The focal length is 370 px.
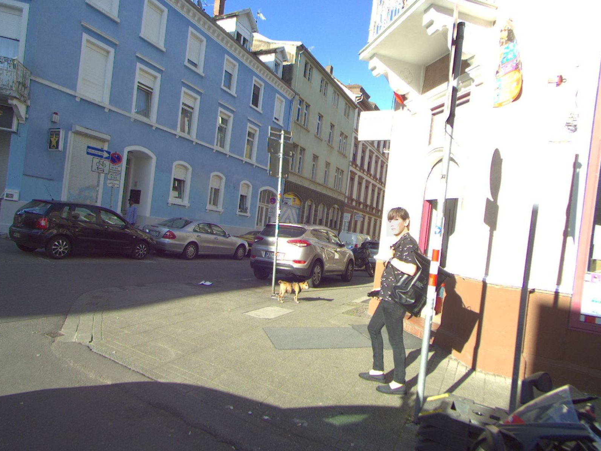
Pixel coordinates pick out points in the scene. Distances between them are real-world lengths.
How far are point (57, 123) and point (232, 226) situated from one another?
10969 mm

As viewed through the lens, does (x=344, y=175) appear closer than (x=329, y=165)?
No

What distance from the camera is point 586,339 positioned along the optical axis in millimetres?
4086

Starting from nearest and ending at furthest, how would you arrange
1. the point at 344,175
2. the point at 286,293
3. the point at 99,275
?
the point at 286,293 → the point at 99,275 → the point at 344,175

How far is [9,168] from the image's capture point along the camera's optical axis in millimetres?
11866

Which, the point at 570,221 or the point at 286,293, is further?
the point at 286,293

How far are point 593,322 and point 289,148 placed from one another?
596cm

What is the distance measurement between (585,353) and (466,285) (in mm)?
1354

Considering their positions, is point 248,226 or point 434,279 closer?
point 434,279

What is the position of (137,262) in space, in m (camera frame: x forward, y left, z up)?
(11.08, 4.94, -1.07)

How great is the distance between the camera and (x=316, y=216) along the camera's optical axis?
32.4 m

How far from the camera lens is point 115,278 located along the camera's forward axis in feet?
25.7

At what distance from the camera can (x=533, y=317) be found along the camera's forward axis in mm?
4299

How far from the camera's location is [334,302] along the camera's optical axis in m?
7.89

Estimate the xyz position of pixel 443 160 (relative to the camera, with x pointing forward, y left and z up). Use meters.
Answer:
(5.92, -2.24, 0.98)

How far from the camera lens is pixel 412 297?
11.0 ft

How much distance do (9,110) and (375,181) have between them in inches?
1578

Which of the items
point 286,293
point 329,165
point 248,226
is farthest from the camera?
point 329,165

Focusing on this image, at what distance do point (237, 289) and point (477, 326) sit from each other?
5220 mm

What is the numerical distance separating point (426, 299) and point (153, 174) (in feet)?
52.0

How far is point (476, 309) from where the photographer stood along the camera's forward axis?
4576 mm

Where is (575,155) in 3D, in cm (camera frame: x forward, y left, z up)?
(427, -309, 75)

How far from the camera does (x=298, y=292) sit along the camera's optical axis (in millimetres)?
7368
